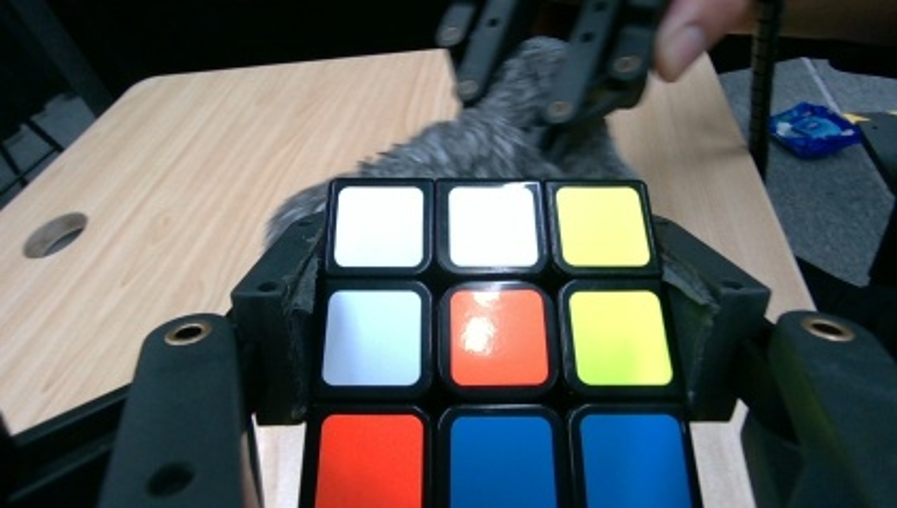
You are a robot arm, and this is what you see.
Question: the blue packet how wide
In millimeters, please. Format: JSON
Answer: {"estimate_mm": 178}

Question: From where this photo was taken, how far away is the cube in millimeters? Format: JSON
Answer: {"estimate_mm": 82}

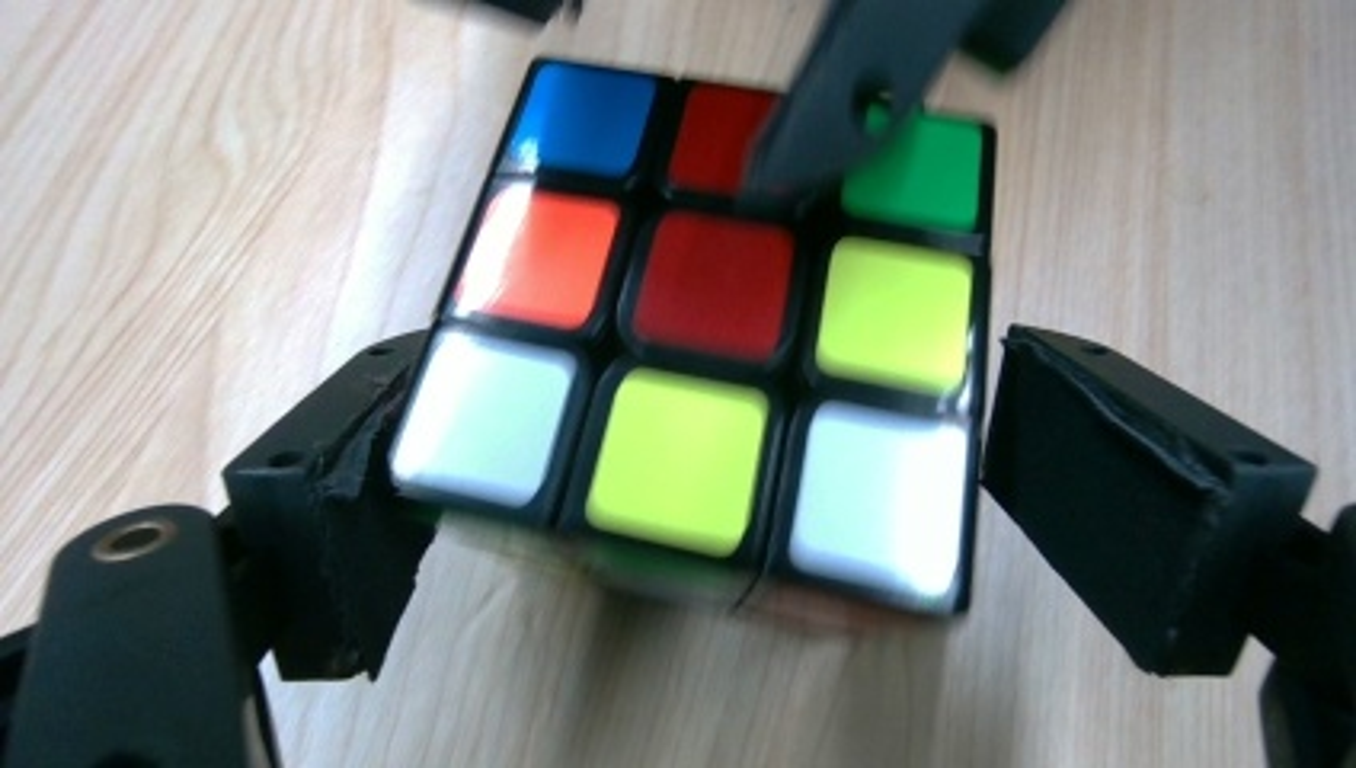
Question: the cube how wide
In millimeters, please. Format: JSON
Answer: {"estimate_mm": 50}

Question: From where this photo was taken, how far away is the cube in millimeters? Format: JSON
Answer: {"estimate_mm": 63}

